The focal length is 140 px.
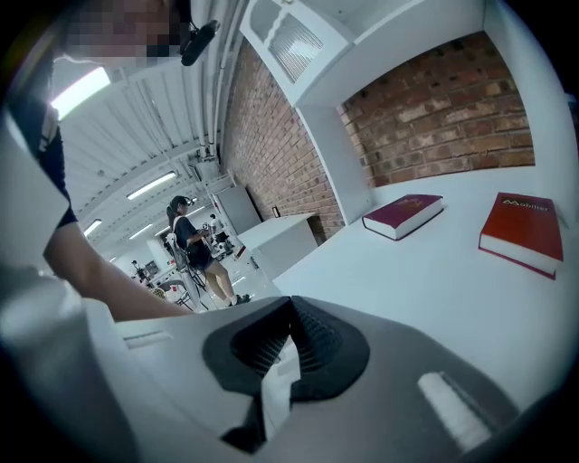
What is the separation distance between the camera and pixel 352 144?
1.737ft

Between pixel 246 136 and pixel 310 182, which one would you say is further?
pixel 246 136

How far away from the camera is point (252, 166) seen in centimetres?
170.6

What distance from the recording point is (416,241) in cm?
25.6

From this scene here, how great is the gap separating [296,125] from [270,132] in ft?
1.158

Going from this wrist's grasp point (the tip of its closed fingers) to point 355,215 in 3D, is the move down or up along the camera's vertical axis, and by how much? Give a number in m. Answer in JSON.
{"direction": "up", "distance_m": 0.113}

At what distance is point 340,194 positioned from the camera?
494mm

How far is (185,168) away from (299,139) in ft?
11.371

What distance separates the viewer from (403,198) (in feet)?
1.295

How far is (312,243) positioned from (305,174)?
1.830 ft

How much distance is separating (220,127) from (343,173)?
2.497 meters

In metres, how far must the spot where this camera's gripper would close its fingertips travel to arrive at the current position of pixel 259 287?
2.031

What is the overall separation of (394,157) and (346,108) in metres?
0.334

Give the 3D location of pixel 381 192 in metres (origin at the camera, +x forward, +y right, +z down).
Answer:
(0.543, 0.403, -0.172)

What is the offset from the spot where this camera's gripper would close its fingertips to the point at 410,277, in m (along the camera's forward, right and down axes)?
(0.090, 0.223, 0.033)

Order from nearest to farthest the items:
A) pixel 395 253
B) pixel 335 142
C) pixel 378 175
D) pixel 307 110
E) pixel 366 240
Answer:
pixel 395 253 → pixel 366 240 → pixel 307 110 → pixel 335 142 → pixel 378 175

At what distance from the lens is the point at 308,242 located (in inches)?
43.84

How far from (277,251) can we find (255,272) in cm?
163.9

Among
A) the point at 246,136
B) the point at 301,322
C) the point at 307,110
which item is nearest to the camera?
the point at 301,322

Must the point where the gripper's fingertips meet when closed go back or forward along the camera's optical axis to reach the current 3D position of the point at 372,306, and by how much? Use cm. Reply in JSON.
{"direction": "forward", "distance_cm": 8.8}

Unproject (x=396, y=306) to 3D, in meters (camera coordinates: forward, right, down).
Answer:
(0.169, 0.166, 0.121)

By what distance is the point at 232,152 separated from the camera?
82.37 inches

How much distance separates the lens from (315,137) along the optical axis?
436 mm

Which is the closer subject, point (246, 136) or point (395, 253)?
point (395, 253)

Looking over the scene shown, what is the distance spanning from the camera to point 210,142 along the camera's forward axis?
2.008m

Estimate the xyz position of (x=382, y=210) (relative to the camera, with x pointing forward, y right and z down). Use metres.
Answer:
(0.397, 0.294, -0.065)

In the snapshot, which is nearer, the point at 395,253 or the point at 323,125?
the point at 395,253
